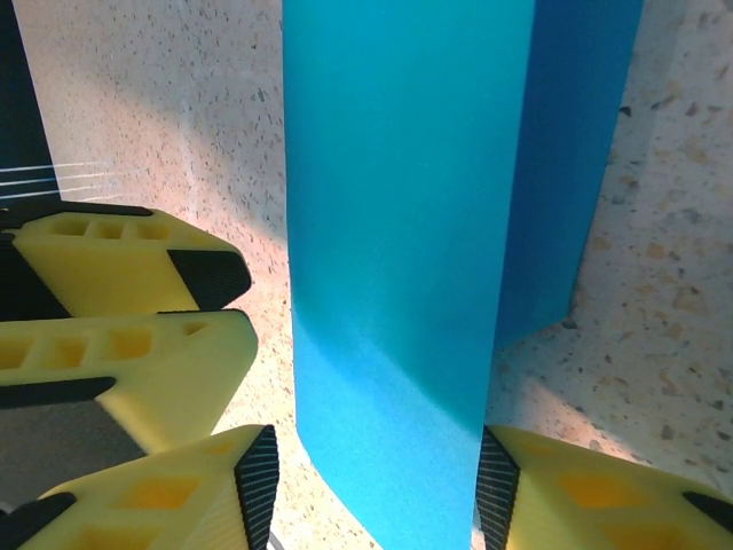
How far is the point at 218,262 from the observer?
0.140 meters

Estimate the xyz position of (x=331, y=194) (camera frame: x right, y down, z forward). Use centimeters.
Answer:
(-0.9, -2.2, 11.6)

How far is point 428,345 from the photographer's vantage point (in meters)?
0.097

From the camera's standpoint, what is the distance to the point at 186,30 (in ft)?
0.632

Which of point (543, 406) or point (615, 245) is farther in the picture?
point (543, 406)

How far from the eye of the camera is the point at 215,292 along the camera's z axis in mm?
146

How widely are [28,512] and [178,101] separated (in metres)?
0.205

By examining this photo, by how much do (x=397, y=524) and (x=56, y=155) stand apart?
0.592 meters

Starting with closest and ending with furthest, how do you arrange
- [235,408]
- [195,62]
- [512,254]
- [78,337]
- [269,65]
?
[512,254]
[78,337]
[269,65]
[195,62]
[235,408]

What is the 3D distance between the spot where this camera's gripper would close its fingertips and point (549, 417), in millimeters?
43

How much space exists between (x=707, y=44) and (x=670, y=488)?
65 millimetres

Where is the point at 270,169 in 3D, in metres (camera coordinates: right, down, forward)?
(-0.037, -0.042, 0.169)

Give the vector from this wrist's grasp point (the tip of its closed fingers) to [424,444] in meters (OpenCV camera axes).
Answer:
(0.012, 0.004, 0.013)

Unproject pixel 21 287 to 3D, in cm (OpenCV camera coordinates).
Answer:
(-10.1, 0.2, 12.9)

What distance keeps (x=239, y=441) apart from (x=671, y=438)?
0.081 metres

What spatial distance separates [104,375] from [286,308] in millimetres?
99

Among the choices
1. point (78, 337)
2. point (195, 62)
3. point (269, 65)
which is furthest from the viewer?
point (195, 62)

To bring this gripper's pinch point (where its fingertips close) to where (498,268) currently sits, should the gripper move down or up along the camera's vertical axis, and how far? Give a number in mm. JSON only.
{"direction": "up", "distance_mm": 36}

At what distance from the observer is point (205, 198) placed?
223mm

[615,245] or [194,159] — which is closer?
[615,245]

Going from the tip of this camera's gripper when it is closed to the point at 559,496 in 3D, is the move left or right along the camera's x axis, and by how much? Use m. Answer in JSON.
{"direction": "right", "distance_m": 0.025}

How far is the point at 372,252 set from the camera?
106 mm

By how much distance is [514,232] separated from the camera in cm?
7.5

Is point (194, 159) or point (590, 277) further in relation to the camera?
point (194, 159)

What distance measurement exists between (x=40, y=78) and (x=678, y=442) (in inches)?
24.46

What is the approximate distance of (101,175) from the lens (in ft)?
1.248

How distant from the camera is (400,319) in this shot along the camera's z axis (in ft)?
0.337
